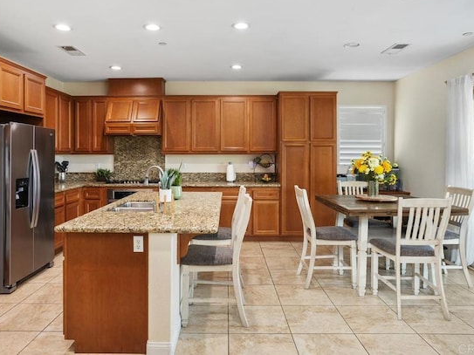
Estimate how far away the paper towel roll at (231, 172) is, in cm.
564.5
